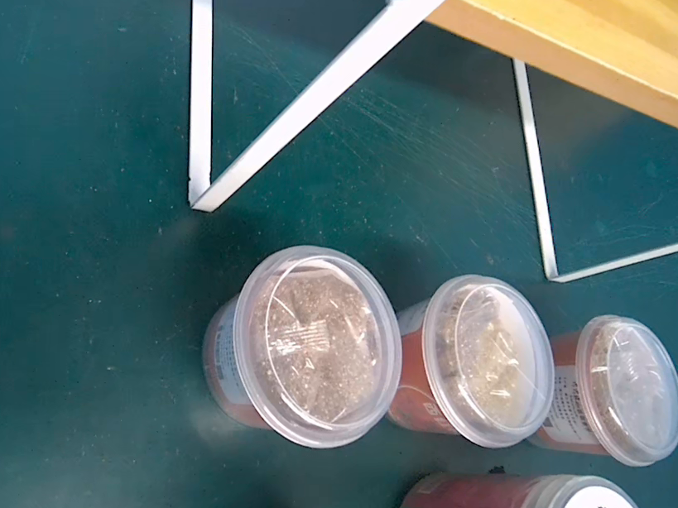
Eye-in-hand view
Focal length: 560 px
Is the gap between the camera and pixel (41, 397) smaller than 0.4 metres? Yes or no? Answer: Yes
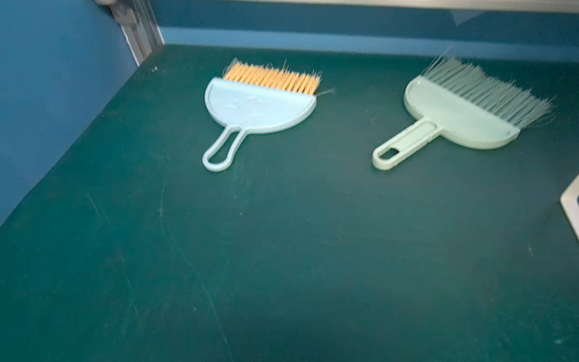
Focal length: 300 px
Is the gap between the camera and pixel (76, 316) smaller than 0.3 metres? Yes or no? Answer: Yes
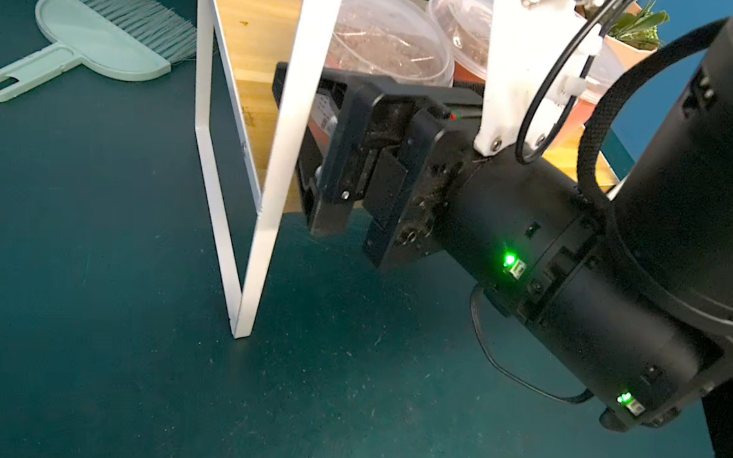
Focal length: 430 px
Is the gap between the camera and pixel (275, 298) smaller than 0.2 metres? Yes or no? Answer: No
